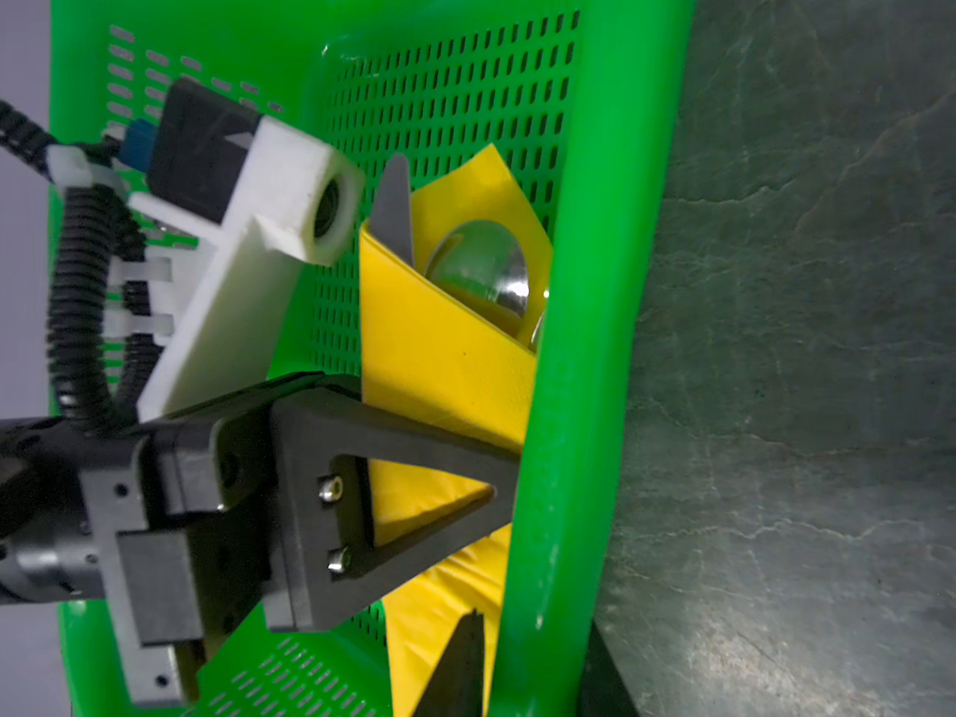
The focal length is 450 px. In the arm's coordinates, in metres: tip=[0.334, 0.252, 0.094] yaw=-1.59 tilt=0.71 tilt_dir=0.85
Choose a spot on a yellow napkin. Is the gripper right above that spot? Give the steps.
Yellow napkin: pixel (447, 372)
Spot straight below the gripper: (641, 525)
Offset right in the picture ≈ -0.045 m
Offset up in the picture ≈ 0.052 m
Picture right, in the arm's axes = (cos(yaw), sin(yaw)) = (cos(-1.59), sin(-1.59)) = (-0.019, -1.000)
Picture up, in the arm's axes = (-sin(yaw), cos(yaw)) = (1.000, -0.019)
Move = offset right × picture right + offset up × picture up = -0.045 × (-0.019, -1.000) + 0.052 × (1.000, -0.019) = (0.053, 0.044) m
Goal = tip + move = (0.334, 0.252) + (0.053, 0.044) = (0.387, 0.296) m
Distance to move = √(0.053² + 0.044²) = 0.069 m
Lined up (within 0.02 m)? 0.069 ≥ 0.02, so no
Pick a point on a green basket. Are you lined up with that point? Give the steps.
Green basket: pixel (425, 78)
Spot straight below the gripper: (641, 525)
Offset right in the picture ≈ -0.096 m
Offset up in the picture ≈ 0.174 m
Picture right, in the arm's axes = (cos(yaw), sin(yaw)) = (cos(-1.59), sin(-1.59)) = (-0.019, -1.000)
Picture up, in the arm's axes = (-sin(yaw), cos(yaw)) = (1.000, -0.019)
Move = offset right × picture right + offset up × picture up = -0.096 × (-0.019, -1.000) + 0.174 × (1.000, -0.019) = (0.176, 0.093) m
Goal = tip + move = (0.334, 0.252) + (0.176, 0.093) = (0.510, 0.345) m
Distance to move = √(0.176² + 0.093²) = 0.199 m
Lined up (within 0.02 m)? 0.199 ≥ 0.02, so no
